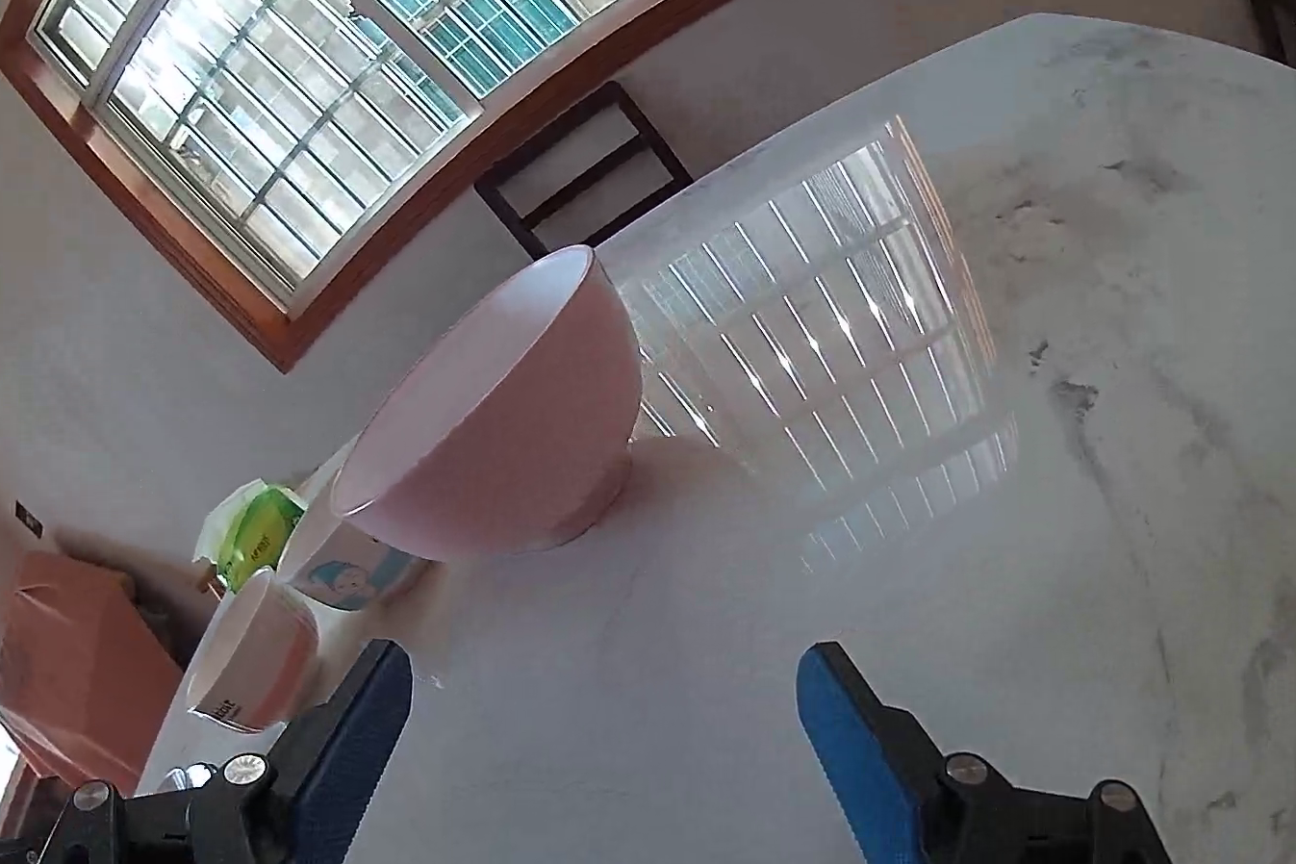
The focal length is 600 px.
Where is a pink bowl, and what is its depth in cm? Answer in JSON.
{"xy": [498, 446], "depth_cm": 18.0}
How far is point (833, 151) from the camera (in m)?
0.360
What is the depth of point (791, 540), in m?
0.173
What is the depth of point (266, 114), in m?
1.085
